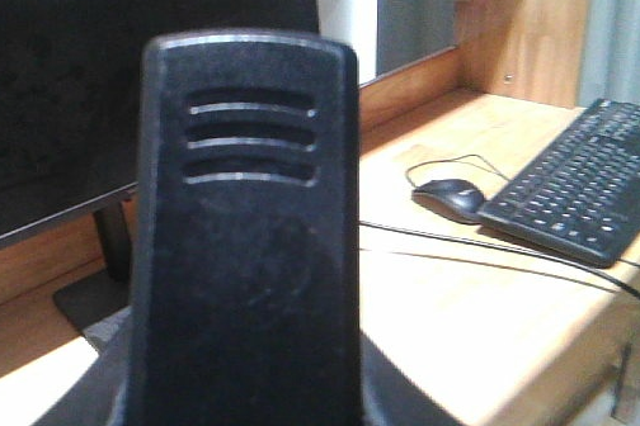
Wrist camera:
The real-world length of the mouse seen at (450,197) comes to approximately 8.4 centimeters.
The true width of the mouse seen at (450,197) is 5.2 centimeters.
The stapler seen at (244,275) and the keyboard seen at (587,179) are 83.4 centimeters apart.
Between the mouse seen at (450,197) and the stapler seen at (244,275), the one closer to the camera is the stapler.
